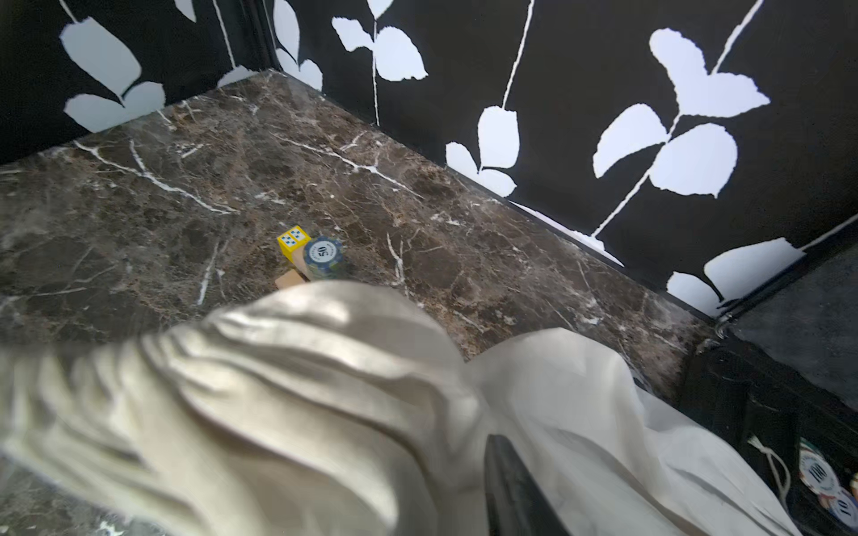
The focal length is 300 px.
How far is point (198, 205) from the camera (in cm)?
40.4
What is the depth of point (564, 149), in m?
0.417
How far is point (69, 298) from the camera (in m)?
0.316
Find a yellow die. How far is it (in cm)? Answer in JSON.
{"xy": [293, 239], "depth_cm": 35.6}
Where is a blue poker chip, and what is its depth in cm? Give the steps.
Position in the image: (323, 250)
Opposite edges: (304, 258), (343, 256)
Apparent size = √((343 - 304)² + (258 - 256)²) = 39 px
Actual size ≈ 3.8 cm
Distance from the camera = focal length × actual size / apparent size = 300 × 3.8 / 39 = 29.2 cm
